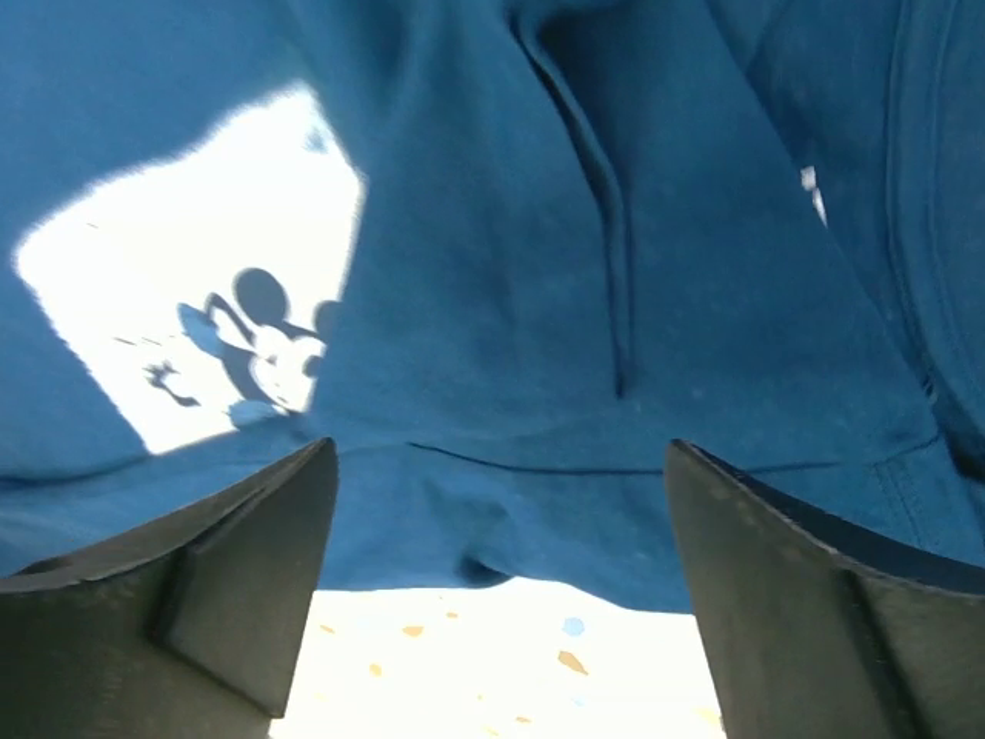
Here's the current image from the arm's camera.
[request] In which direction and by how much should the end effector translate sideways to align with the navy cloth at pixel (601,273)?
[reply] 28 millimeters right.
[request] Depth to the navy cloth at pixel (601,273), please.
[reply] About 169 millimeters.
